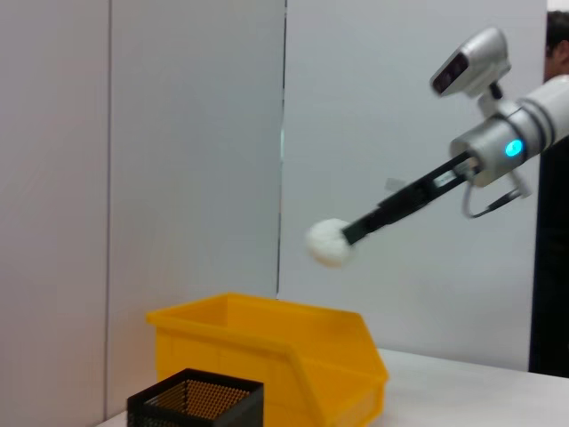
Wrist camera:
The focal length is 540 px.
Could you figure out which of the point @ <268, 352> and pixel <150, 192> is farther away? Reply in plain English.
The more distant is pixel <150, 192>.
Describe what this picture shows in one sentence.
A robot arm with a black gripper holds a round white object near a yellow-orange bin and a small black mesh container, with pale panels behind.
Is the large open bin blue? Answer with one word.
No
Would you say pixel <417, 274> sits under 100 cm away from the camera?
yes
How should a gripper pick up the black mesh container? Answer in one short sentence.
Grip it gently by one of its upper rims and keep it level while lifting.
